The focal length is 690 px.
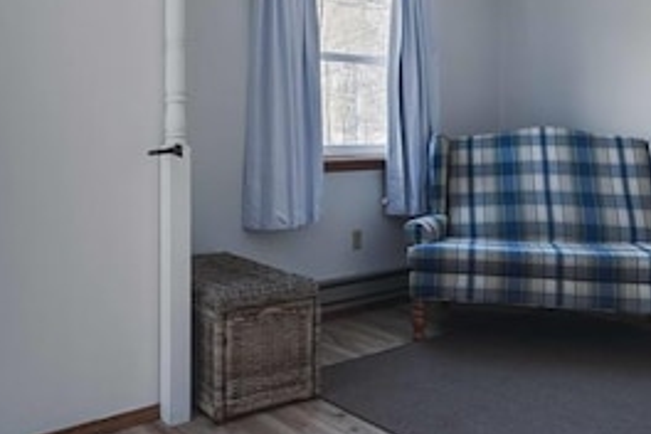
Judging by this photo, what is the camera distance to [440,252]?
11.4 feet

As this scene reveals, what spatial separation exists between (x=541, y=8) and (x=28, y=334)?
3667 mm

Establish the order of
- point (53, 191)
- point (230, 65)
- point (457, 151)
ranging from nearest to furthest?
point (53, 191)
point (230, 65)
point (457, 151)

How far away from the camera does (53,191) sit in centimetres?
224

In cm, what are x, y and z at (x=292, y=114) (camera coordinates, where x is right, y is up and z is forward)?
(-18, 54, 350)

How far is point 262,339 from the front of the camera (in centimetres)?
261

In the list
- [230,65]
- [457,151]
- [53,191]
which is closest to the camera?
[53,191]

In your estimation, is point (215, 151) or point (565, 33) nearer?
point (215, 151)

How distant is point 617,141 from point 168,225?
103 inches

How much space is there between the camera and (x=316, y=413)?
266 cm

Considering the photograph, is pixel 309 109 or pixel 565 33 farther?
pixel 565 33

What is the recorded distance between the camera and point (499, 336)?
364cm

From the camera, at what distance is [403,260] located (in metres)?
4.30

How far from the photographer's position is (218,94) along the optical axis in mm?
3369

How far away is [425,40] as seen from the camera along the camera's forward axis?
4.10 metres

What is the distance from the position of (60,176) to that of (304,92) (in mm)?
1612

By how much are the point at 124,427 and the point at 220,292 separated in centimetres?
57

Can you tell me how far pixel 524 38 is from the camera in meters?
4.54

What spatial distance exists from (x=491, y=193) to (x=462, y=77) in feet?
3.20

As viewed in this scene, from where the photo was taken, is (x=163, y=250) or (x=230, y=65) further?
(x=230, y=65)

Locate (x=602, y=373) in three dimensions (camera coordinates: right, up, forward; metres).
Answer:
(1.19, -0.66, 3.13)

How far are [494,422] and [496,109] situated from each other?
2.67 m

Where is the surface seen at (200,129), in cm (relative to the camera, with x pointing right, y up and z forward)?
(-62, 44, 333)
